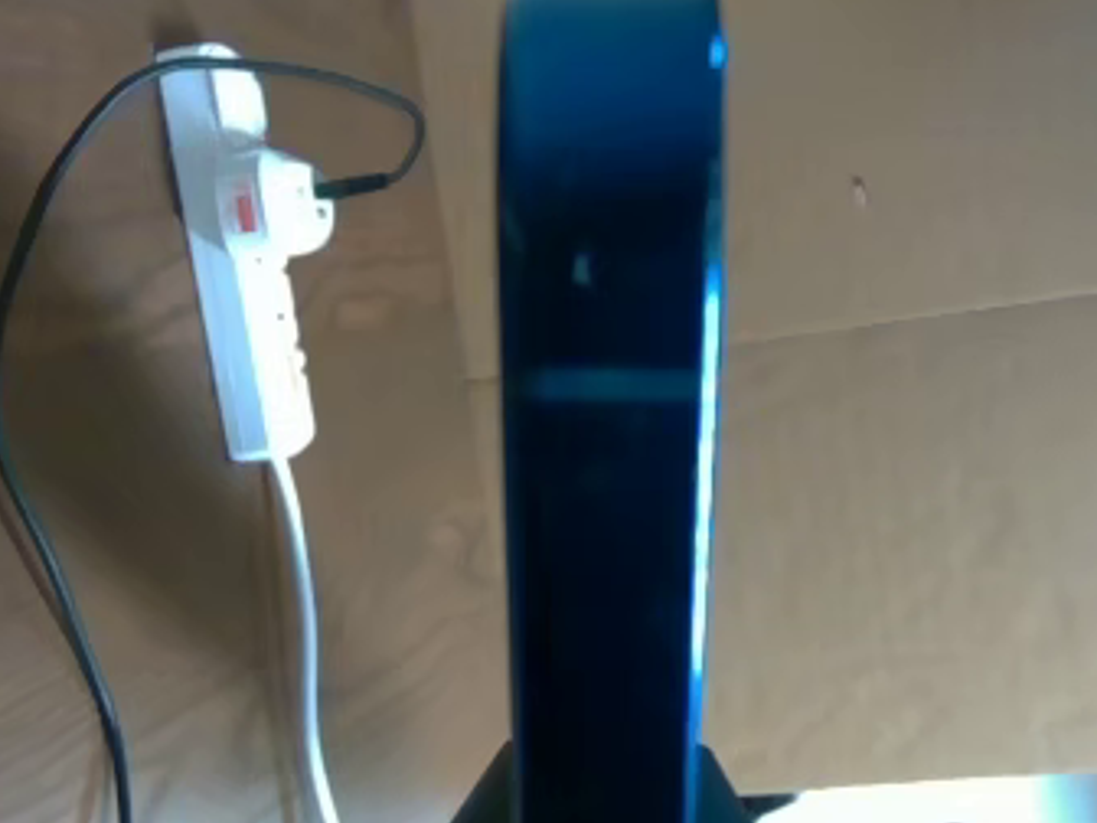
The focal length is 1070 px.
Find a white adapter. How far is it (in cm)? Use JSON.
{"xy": [259, 220], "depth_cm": 49.8}
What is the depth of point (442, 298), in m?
0.936
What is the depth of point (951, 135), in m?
0.863
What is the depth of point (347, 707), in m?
0.642
